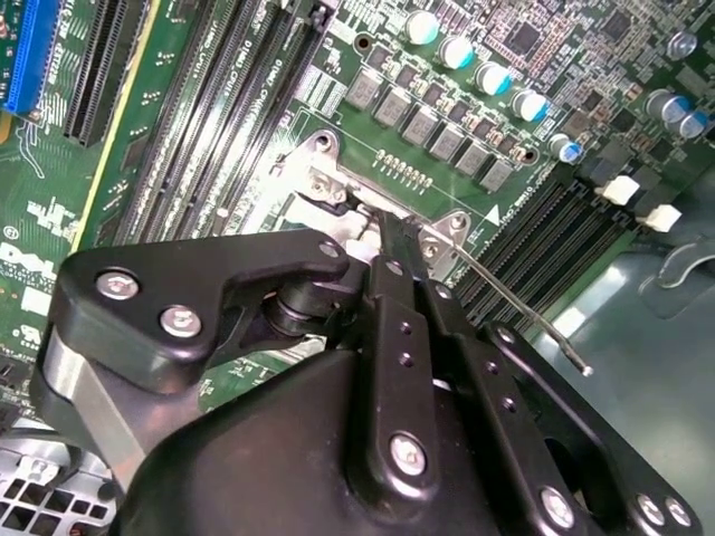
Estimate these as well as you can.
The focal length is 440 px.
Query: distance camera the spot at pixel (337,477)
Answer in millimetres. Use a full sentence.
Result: The spot at pixel (337,477) appears at a camera distance of 62 millimetres.
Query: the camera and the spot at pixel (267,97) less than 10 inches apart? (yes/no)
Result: yes
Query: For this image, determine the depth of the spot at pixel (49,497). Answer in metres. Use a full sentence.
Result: The estimated depth of the spot at pixel (49,497) from the camera is 0.245 metres.
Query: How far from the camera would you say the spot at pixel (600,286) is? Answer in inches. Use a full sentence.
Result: The distance from the camera to the spot at pixel (600,286) is 6.9 inches.
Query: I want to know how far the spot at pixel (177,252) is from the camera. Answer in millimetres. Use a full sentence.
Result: The distance between the lens and the spot at pixel (177,252) is 85 millimetres.
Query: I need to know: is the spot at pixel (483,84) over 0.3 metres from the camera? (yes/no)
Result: no
